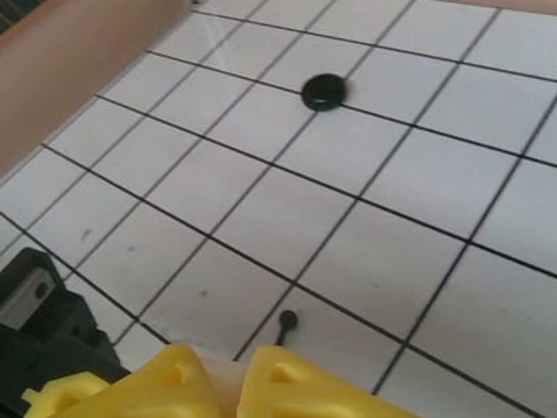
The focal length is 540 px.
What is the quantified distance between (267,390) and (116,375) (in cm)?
9.2

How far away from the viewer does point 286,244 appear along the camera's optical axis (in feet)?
1.57

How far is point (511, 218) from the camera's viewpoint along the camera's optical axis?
0.45 metres

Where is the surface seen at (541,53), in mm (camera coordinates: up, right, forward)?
(153, 257, 552)

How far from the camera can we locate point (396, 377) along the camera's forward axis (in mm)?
388

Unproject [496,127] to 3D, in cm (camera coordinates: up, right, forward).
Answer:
(7.5, 19.6, 50.7)

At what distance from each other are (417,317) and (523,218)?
0.12 metres

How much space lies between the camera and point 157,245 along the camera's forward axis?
0.51m

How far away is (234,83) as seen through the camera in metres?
0.64

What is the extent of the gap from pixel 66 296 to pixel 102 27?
0.67m

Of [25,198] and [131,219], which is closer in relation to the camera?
[131,219]

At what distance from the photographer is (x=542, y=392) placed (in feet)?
1.19

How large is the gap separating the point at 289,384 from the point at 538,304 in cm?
36.9

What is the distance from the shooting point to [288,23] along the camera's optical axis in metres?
0.70

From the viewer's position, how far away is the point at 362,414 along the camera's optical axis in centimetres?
7.1

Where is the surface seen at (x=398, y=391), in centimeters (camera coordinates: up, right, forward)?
(-12.4, 8.0, 38.2)

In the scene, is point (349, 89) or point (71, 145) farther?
point (71, 145)

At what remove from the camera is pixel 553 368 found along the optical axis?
371 millimetres

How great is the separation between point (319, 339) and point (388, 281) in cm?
7.2

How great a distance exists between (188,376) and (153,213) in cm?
47.3

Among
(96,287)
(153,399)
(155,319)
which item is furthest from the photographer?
(96,287)

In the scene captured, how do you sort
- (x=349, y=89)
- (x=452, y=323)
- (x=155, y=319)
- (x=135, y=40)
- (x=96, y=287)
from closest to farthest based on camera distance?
(x=452, y=323)
(x=155, y=319)
(x=96, y=287)
(x=349, y=89)
(x=135, y=40)
